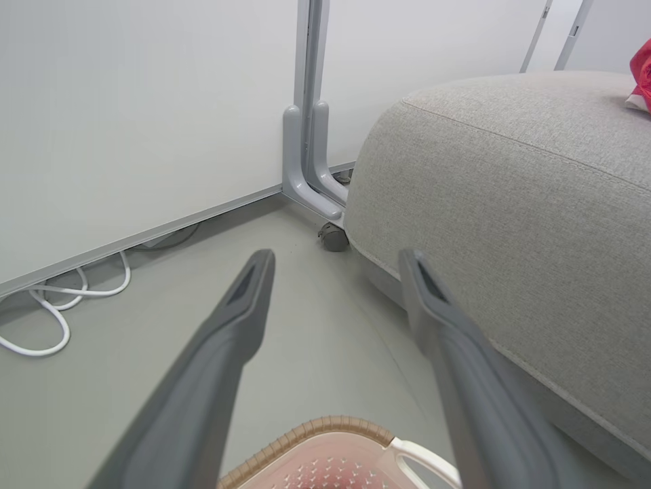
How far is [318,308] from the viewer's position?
1.855 ft

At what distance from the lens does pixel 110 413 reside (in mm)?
414

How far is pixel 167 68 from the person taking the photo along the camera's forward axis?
455mm

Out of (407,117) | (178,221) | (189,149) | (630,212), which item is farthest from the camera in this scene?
(178,221)

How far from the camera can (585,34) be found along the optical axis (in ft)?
3.44

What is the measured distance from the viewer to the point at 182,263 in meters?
0.62

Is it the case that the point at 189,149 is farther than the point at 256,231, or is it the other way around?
the point at 256,231

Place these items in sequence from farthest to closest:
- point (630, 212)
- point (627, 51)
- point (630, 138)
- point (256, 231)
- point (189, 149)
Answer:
point (627, 51) → point (256, 231) → point (189, 149) → point (630, 138) → point (630, 212)

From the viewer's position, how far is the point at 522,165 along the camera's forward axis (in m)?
0.30

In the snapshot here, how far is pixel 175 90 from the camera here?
0.48m

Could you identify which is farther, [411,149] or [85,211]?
[85,211]

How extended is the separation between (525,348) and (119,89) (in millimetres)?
582

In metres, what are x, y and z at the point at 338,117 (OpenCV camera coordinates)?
(0.030, -0.290, 0.748)

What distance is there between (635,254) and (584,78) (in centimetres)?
38.7

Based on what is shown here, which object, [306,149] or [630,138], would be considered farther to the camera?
[306,149]

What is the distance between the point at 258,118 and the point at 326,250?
0.28 metres

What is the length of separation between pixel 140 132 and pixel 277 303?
0.33 m

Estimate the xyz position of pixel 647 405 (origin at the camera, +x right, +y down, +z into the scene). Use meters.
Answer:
(0.289, 0.145, 0.270)

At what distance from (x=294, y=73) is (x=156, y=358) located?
1.714ft

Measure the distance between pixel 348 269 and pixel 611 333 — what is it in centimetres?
42.4

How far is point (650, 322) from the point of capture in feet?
0.82

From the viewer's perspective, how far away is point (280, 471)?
26.9 cm

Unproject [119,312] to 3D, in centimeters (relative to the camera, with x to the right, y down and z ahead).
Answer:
(-31.7, 10.4, 52.9)
